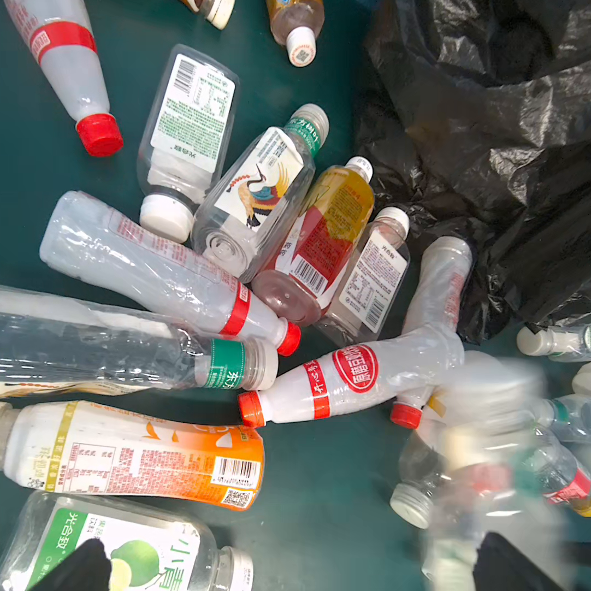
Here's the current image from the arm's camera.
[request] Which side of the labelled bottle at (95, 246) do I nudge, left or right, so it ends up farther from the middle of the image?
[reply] Right.
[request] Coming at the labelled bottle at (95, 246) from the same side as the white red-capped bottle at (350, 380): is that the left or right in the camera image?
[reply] Right.
